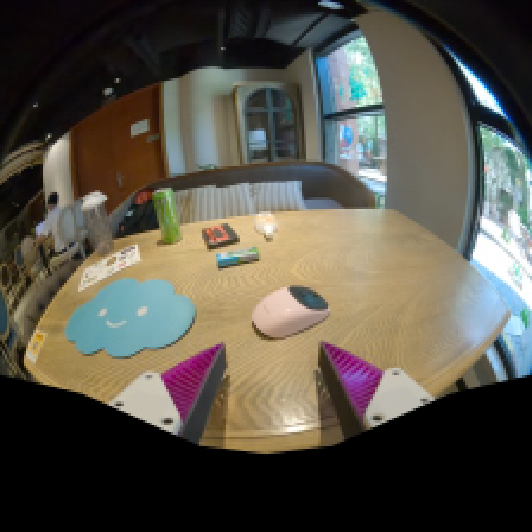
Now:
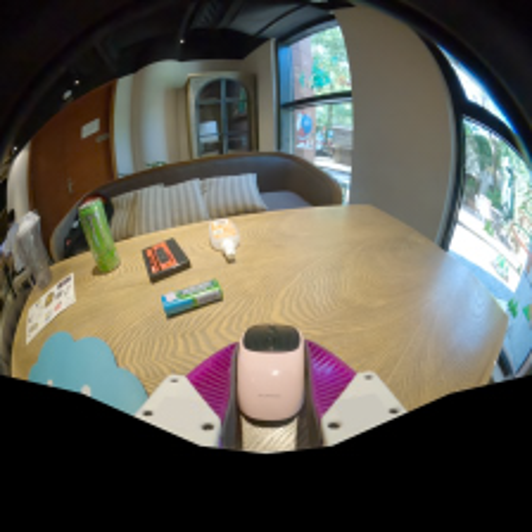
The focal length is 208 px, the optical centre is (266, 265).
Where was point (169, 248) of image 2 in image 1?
[224, 229]
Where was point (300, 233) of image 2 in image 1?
[325, 226]
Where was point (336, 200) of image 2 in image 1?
[368, 206]
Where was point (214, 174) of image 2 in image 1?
[263, 179]
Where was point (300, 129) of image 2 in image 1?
[343, 140]
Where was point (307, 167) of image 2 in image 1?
[346, 176]
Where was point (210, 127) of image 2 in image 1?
[259, 134]
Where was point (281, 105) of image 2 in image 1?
[324, 116]
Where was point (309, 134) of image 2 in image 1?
[351, 145]
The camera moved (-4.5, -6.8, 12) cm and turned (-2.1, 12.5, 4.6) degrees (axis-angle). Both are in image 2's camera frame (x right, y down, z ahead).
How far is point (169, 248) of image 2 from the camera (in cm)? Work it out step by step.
Same point in image 1: (224, 229)
Lens distortion: too large to triangulate
Depth ≈ 37.8 cm
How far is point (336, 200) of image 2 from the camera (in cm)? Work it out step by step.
Same point in image 1: (368, 206)
Lens distortion: too large to triangulate
Depth ≈ 102.3 cm
